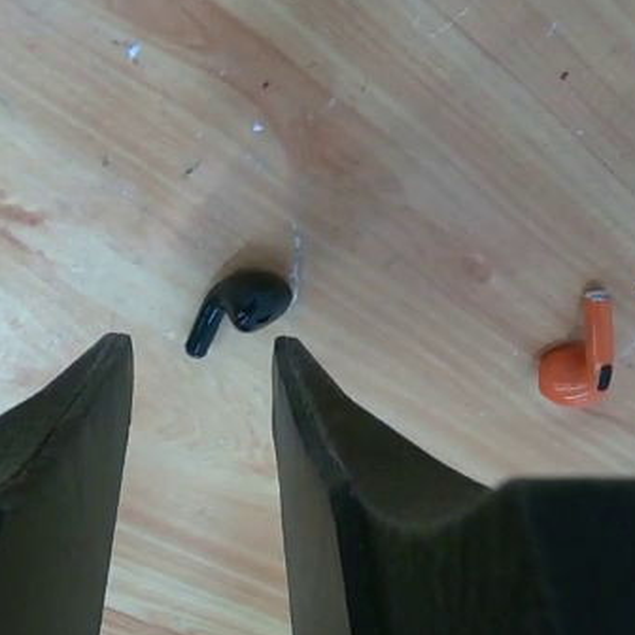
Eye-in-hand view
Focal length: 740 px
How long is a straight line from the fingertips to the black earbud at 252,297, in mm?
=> 28 millimetres
